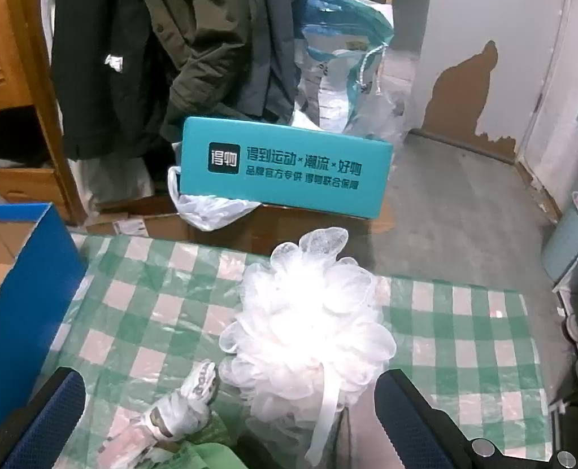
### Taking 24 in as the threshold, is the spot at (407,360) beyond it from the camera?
no

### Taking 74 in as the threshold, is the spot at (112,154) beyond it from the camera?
no

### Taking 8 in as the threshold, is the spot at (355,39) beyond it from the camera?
yes

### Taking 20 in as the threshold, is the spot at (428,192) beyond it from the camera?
yes

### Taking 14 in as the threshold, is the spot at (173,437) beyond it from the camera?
no

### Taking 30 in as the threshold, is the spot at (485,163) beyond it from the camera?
yes

